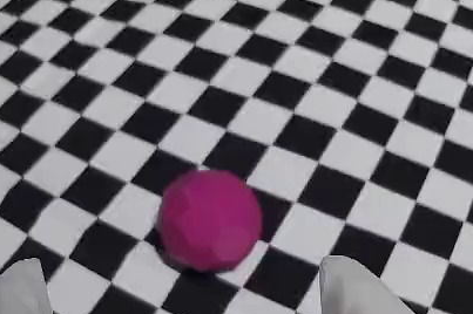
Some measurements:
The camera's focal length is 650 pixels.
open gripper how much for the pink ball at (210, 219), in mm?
About 34 mm across.
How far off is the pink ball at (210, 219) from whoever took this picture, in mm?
It's 197 mm away.
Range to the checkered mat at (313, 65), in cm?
It's 28.7 cm away.
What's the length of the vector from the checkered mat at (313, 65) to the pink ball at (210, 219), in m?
roughly 0.116 m
